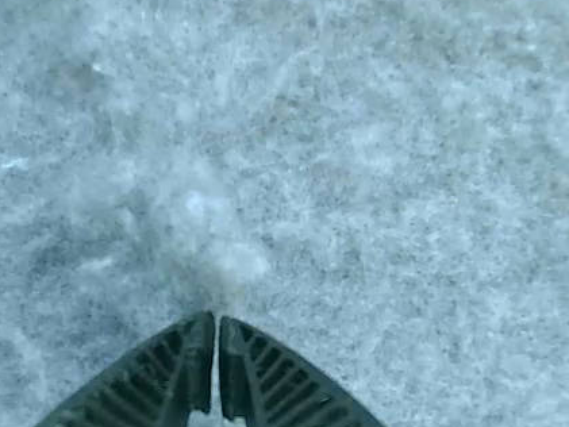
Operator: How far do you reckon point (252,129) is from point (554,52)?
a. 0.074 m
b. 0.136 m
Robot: a. 0.074 m
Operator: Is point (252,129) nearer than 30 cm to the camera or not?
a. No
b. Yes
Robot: b. Yes
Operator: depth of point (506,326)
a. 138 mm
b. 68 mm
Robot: a. 138 mm
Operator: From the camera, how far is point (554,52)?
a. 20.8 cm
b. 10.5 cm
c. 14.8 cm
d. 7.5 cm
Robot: c. 14.8 cm
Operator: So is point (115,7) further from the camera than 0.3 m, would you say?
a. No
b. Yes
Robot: a. No
